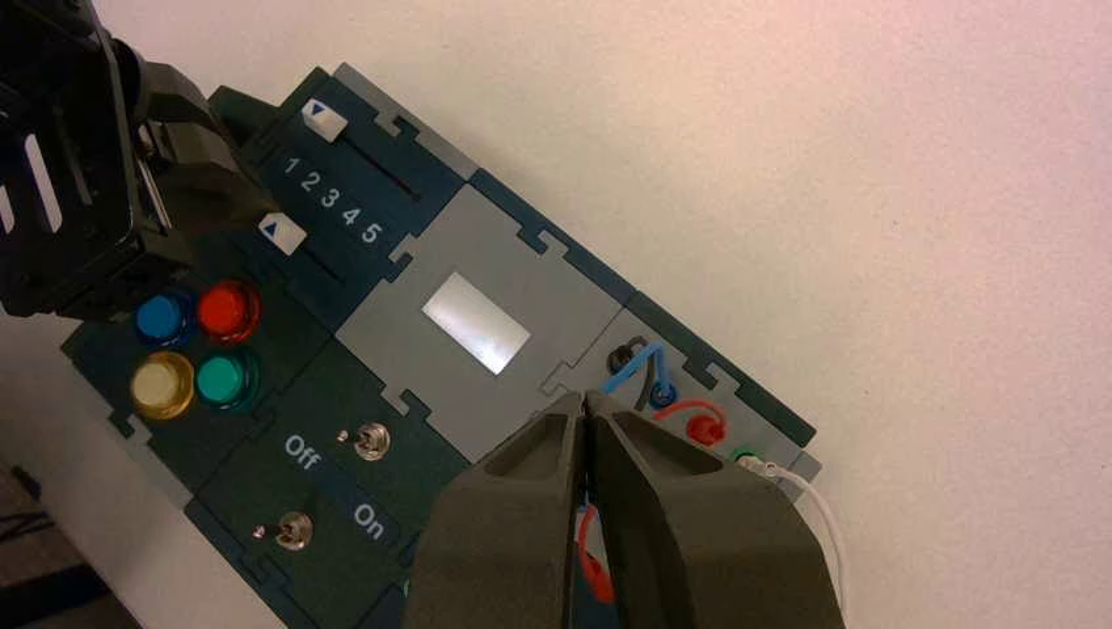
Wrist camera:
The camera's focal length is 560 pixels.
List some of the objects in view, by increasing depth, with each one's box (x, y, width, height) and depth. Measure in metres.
1. red cable: [576, 505, 39, 99]; 0.238 m
2. blue cable: [601, 342, 72, 52]; 0.249 m
3. black cable: [606, 335, 40, 40]; 0.251 m
4. green push button: [197, 355, 48, 50]; 0.260 m
5. yellow push button: [131, 351, 63, 70]; 0.262 m
6. red push button: [198, 279, 63, 67]; 0.265 m
7. modular control panel board: [63, 66, 757, 563]; 0.266 m

